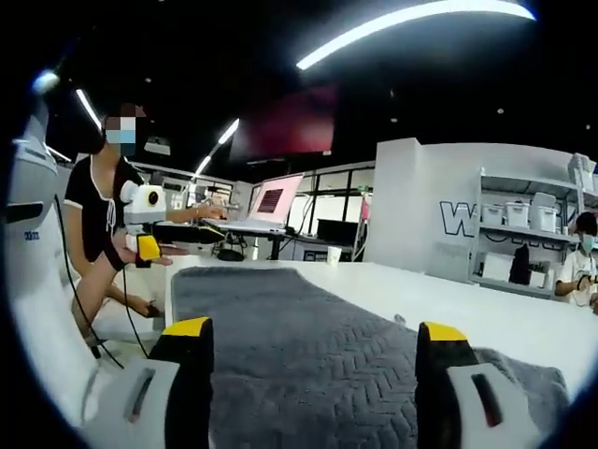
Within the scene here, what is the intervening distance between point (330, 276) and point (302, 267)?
144mm

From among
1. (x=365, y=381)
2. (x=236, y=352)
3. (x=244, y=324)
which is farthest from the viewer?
(x=244, y=324)

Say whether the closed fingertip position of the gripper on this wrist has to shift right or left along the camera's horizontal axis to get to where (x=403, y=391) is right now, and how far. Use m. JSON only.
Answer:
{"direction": "right", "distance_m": 0.079}

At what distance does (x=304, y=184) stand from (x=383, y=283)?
5.041 metres

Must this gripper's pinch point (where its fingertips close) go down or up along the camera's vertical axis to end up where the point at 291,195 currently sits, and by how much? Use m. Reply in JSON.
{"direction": "up", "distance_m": 0.206}

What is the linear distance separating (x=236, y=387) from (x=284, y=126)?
866mm

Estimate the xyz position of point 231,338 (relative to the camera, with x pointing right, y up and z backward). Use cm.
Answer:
(-9.4, -12.3, -19.6)

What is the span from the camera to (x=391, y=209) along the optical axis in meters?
2.720

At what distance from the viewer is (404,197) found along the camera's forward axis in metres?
2.574

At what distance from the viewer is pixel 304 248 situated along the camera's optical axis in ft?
7.930

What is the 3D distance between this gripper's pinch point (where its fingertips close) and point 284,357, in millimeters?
104

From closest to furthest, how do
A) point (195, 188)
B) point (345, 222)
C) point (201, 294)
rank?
point (201, 294), point (345, 222), point (195, 188)

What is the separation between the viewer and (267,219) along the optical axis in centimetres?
82.2

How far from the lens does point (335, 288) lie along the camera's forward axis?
0.527 m

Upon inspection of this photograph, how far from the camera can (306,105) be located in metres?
0.701

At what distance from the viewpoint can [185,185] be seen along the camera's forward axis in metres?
5.803

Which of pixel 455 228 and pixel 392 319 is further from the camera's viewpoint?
pixel 455 228

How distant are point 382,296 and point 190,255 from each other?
2.002ft

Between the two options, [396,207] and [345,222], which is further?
[345,222]

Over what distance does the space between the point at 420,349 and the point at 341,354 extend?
0.493ft

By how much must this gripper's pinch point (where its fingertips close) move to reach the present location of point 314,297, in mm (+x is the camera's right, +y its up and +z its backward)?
(-4, -80, -277)

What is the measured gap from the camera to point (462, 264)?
78.74 inches

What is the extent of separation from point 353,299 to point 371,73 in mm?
2484

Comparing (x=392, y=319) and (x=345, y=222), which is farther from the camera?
(x=345, y=222)

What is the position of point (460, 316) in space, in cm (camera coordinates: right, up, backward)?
(36.1, -20.0, -34.4)

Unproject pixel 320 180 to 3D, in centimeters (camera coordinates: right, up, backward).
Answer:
(25.8, 138.6, -492.4)

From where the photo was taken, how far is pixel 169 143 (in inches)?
147.13
